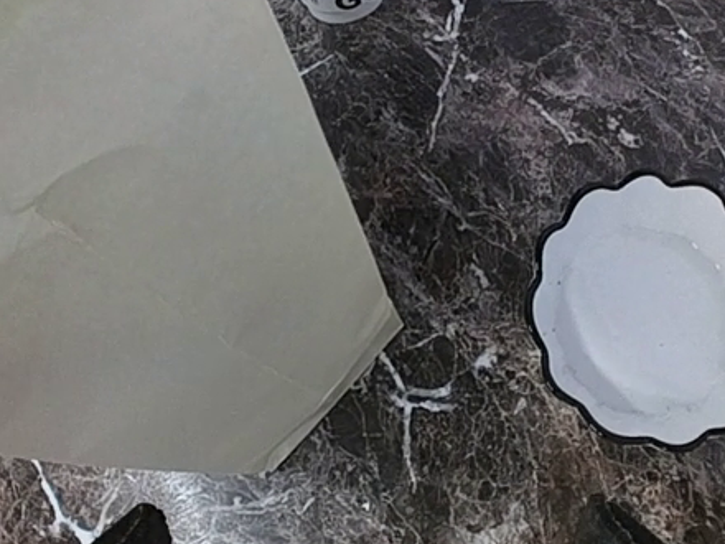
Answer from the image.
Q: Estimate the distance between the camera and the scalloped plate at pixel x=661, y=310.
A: 27.3 cm.
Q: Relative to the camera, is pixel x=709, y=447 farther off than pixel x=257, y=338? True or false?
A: True.
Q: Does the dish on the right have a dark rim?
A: Yes, it does.
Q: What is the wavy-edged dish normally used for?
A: It is normally used for holding or serving food.
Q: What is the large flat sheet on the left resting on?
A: It is resting on a dark marble-patterned surface.
